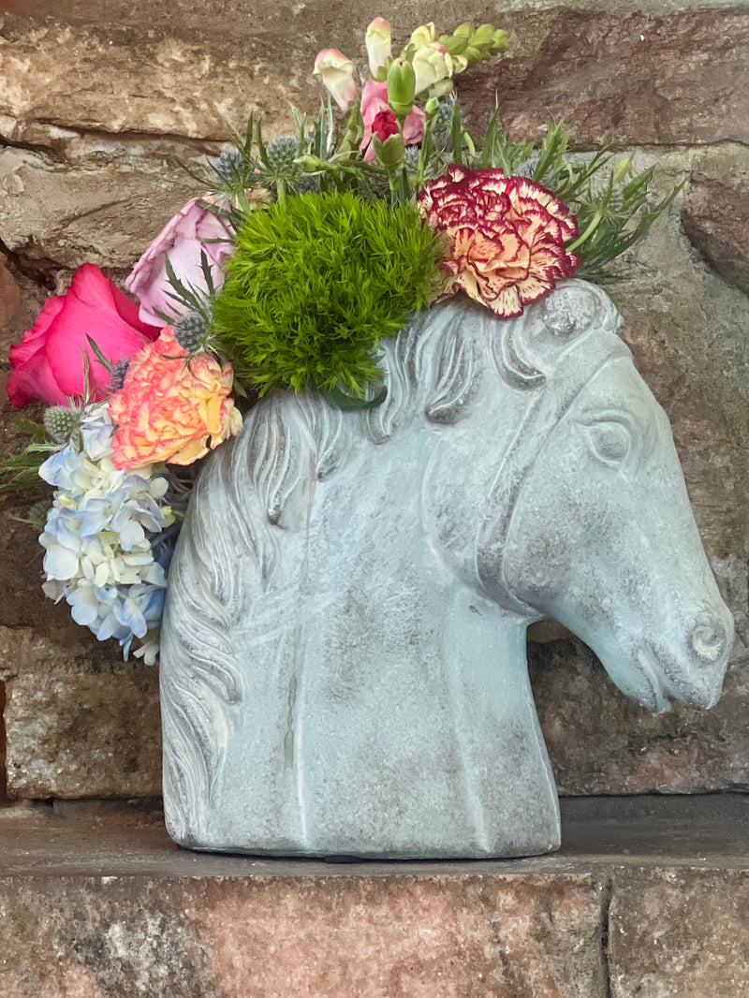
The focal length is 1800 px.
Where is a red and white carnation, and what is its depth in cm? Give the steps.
Position in the image: (499, 238)
Edge pixels: (435, 180), (553, 286)
Span in pixels = sqrt((553 - 435)^2 + (286 - 180)^2) = 159 px
Physical span ≈ 6.2 cm
Distance from the camera = focal length * physical span / span in pixels = 1800 * 6.2 / 159 = 70.2 cm
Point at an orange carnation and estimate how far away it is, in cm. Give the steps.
Position in the image: (172, 406)
Edge pixels: (114, 463), (217, 360)
Span in pixels = sqrt((217 - 114)^2 + (463 - 360)^2) = 146 px
Physical span ≈ 5.8 cm
Distance from the camera = focal length * physical span / span in pixels = 1800 * 5.8 / 146 = 71.5 cm
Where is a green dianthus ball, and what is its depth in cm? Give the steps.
Position in the image: (323, 288)
Edge pixels: (227, 352), (424, 225)
Span in pixels = sqrt((424 - 227)^2 + (352 - 225)^2) = 234 px
Physical span ≈ 9.1 cm
Distance from the camera = focal length * physical span / span in pixels = 1800 * 9.1 / 234 = 70.0 cm
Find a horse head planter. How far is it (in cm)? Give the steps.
Position in the image: (429, 592)
Edge pixels: (177, 840), (640, 380)
Span in pixels = sqrt((640 - 177)^2 + (840 - 380)^2) = 653 px
Physical span ≈ 25.8 cm
Distance from the camera = focal length * physical span / span in pixels = 1800 * 25.8 / 653 = 71.1 cm
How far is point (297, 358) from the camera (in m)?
0.700
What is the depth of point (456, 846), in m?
0.701
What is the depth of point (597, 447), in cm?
70.0
